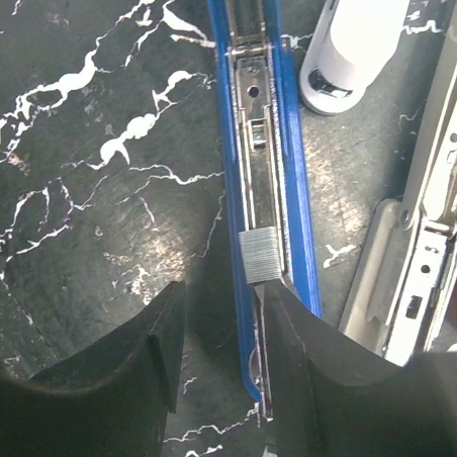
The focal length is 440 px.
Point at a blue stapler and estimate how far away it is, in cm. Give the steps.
Pixel: (257, 87)
Edge pixels: (226, 195), (306, 187)
Apparent size = sqrt((306 - 226)^2 + (195 - 187)^2) = 80 px
True size ≈ 3.2 cm
Distance = focal length * true size / apparent size = 440 * 3.2 / 80 = 17.6 cm
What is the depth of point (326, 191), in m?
0.189
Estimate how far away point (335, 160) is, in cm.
18.8
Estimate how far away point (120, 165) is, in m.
0.190
